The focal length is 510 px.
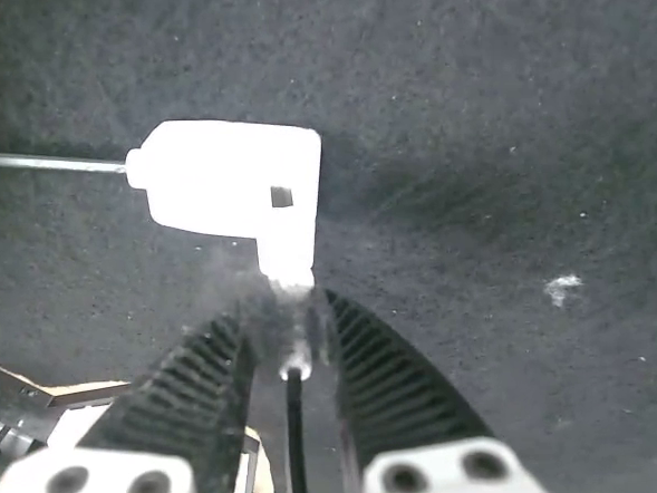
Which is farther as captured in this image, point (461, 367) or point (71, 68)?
point (461, 367)

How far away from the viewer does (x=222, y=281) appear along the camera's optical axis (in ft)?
0.619

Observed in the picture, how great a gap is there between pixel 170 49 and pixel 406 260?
97 millimetres

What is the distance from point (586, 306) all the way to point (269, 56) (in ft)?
0.428

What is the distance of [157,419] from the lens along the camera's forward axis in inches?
3.48

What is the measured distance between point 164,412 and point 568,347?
0.151 meters

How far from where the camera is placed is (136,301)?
20.1 cm

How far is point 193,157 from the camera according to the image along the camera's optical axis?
14.6 cm

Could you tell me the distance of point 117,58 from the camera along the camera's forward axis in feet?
0.458

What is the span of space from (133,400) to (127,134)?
3.62 inches

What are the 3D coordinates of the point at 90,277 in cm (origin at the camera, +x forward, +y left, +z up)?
(19.6, 9.2, -1.2)

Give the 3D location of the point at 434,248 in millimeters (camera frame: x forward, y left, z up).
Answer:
(167, -35, -1)

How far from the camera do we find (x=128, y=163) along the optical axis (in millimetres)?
156

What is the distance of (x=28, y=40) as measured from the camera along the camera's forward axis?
139 millimetres

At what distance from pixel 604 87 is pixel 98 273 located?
178mm

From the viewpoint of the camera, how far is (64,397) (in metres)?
0.251

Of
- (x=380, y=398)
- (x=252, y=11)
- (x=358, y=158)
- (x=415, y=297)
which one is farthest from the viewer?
(x=415, y=297)

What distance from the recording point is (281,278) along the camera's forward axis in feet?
0.422

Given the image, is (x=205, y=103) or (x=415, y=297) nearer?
(x=205, y=103)

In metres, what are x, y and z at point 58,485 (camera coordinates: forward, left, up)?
(0.075, 0.040, -0.035)

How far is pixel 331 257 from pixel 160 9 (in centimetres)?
9.1

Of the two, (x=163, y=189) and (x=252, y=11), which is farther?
(x=163, y=189)

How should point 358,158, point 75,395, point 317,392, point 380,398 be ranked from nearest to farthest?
point 380,398 < point 358,158 < point 317,392 < point 75,395
